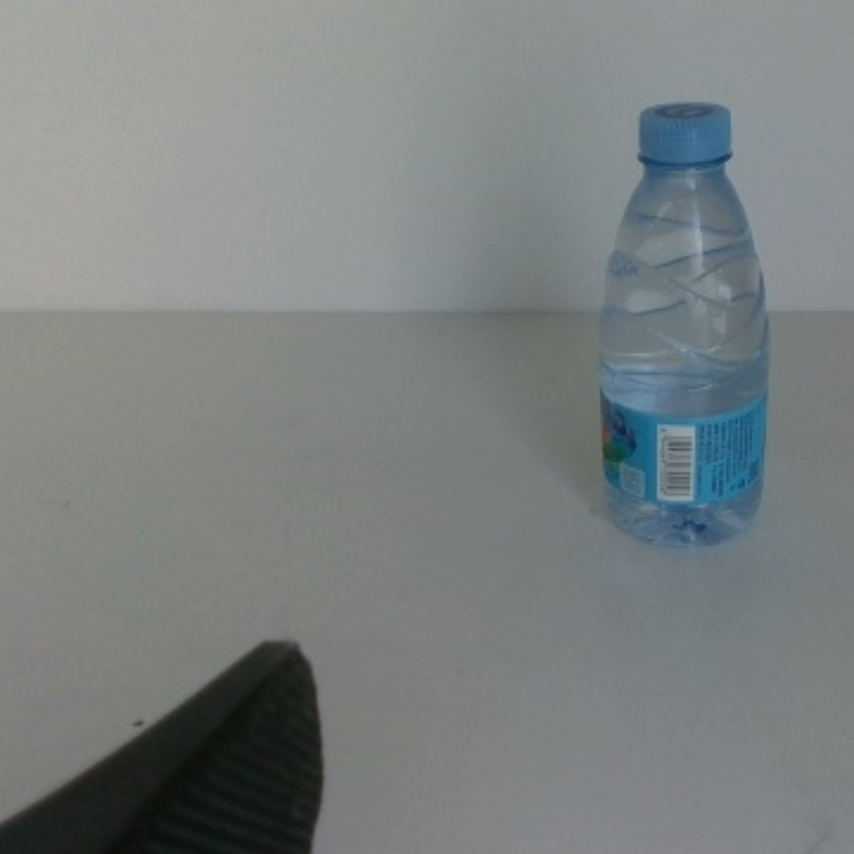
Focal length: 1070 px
fingertip plane to the cap: 26 cm.
the cap alignment move from the gripper axis: Right by 2 cm; up by 4 cm.
the blue-capped bottle distance from fingertips: 26 cm.
the label left or right of hand: Right.
